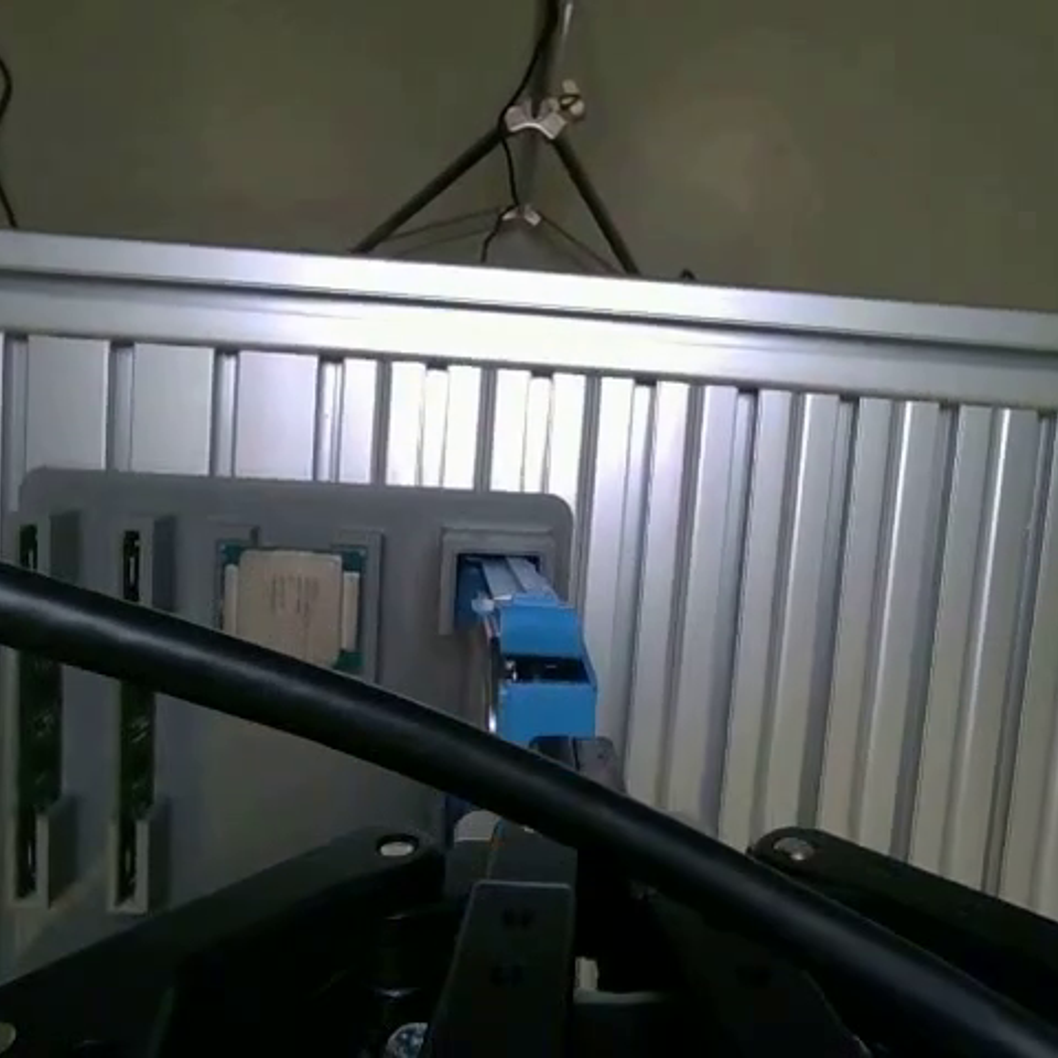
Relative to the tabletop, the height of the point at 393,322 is 0.0 cm.
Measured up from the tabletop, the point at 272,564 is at 2.3 cm.
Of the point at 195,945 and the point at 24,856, the point at 24,856 is lower.
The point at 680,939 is 25.4 cm above the tabletop.
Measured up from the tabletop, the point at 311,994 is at 24.3 cm.
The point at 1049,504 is 0.0 cm above the tabletop.
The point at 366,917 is 24.0 cm above the tabletop.
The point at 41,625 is 26.1 cm above the tabletop.
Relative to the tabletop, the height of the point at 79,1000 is 26.0 cm.
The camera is 33.4 cm above the tabletop.
